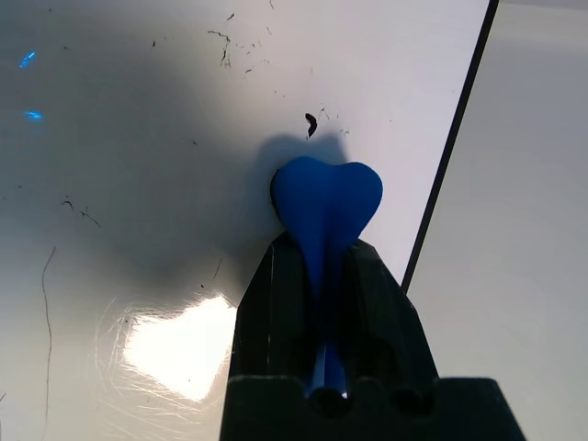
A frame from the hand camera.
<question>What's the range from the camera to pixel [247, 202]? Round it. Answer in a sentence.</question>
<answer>Seen from the camera, pixel [247, 202] lies at a depth of 12cm.</answer>
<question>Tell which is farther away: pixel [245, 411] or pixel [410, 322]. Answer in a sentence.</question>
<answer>Given pixel [245, 411] and pixel [410, 322], the farther one from the lens is pixel [410, 322].</answer>
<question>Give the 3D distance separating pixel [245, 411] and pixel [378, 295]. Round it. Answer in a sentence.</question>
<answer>distance from pixel [245, 411] to pixel [378, 295] is roughly 5cm</answer>
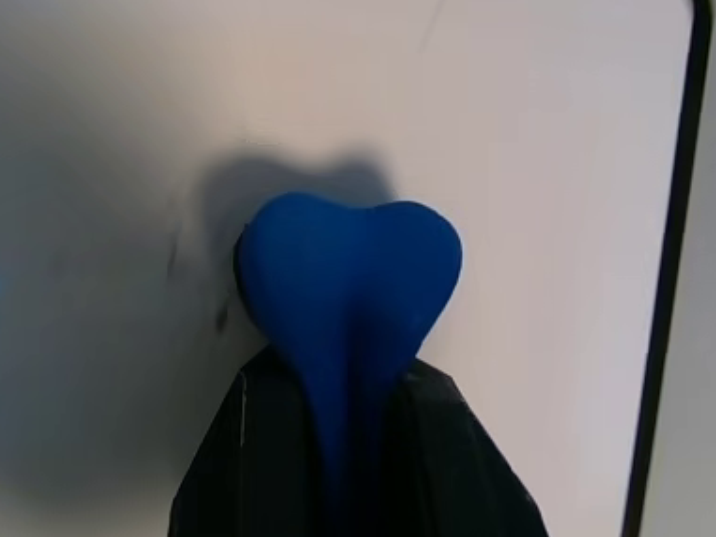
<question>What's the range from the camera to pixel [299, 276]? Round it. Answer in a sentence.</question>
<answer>Seen from the camera, pixel [299, 276] lies at a depth of 11cm.</answer>
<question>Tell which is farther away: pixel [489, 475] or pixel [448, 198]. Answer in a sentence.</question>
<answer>Given pixel [489, 475] and pixel [448, 198], the farther one from the lens is pixel [448, 198].</answer>
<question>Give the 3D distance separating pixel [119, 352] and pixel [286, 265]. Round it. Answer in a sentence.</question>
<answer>distance from pixel [119, 352] to pixel [286, 265] is roughly 4cm</answer>
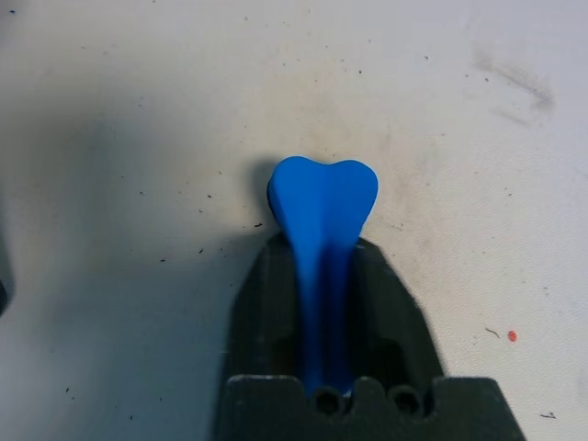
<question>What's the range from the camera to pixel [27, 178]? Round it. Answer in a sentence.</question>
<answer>Seen from the camera, pixel [27, 178] lies at a depth of 14cm.</answer>
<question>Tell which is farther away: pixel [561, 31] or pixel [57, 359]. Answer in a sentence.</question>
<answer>Given pixel [561, 31] and pixel [57, 359], the farther one from the lens is pixel [561, 31].</answer>
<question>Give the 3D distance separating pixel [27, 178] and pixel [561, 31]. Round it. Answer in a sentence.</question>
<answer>distance from pixel [27, 178] to pixel [561, 31] is roughly 24cm</answer>
